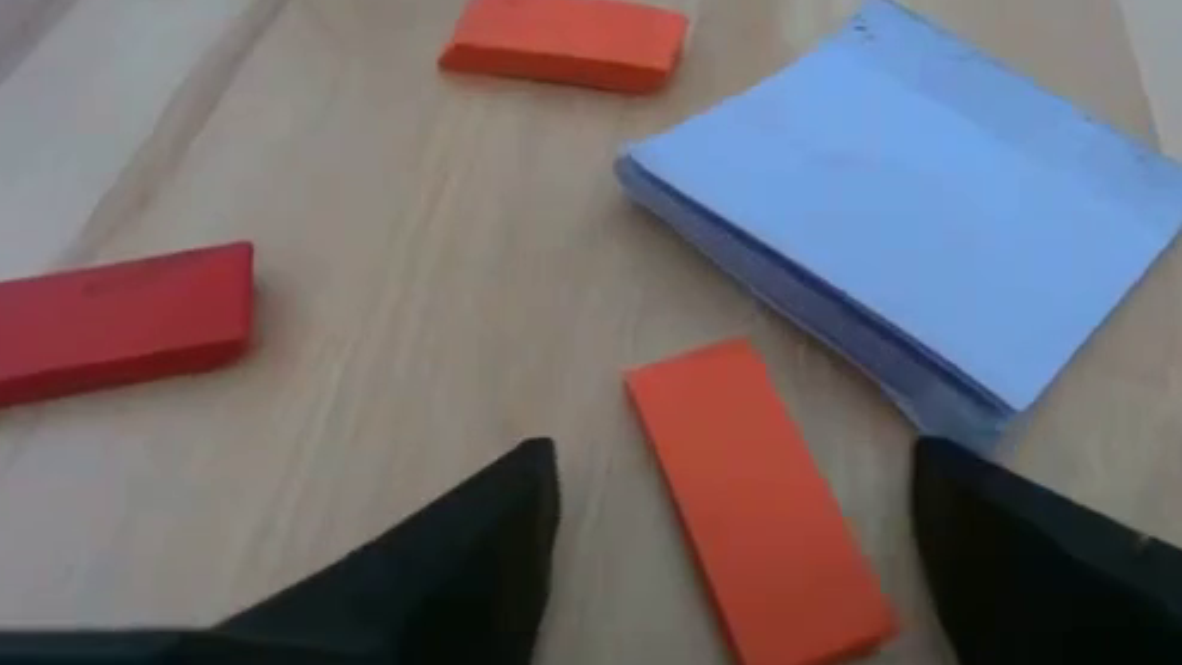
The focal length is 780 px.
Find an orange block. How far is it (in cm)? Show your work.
Pixel: (802, 606)
Endpoints: (701, 351), (826, 664)
Apparent size = √((826 - 701)² + (664 - 351)²) = 337 px
Real size ≈ 3.8 cm
Distance = focal length · real size / apparent size = 780 · 3.8 / 337 = 8.8 cm
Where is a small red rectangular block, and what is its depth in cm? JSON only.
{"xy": [132, 321], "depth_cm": 9.8}
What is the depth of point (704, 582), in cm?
8.7
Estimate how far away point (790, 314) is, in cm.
10.3
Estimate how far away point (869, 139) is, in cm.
11.6
